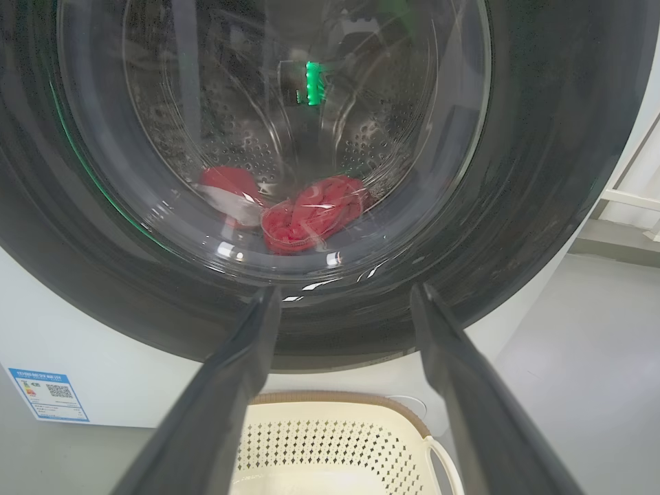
Prompt: Which would the camera see as farther away: the small blue label at [49, 392] or the washing machine door at [559, 172]? Tell me briefly.
Response: It would be the small blue label.

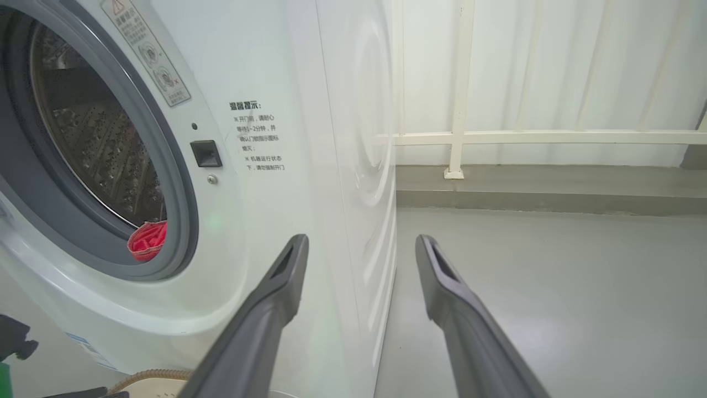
Prompt: Which would the camera see as farther away: the white railing at [458, 138] or the white washing machine at [310, 165]? Tell me briefly.
Response: It would be the white railing.

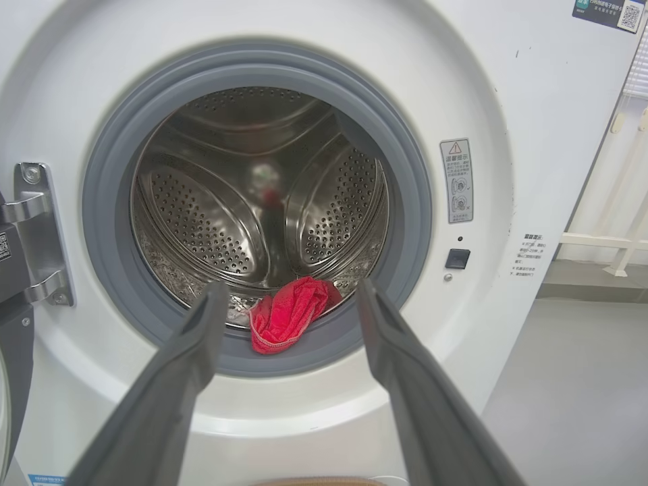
Prompt: Which would the camera see as farther away: the spot at pixel [295, 458] or the metal hinge at [38, 233]? Tell me briefly.
Response: It would be the spot at pixel [295, 458].

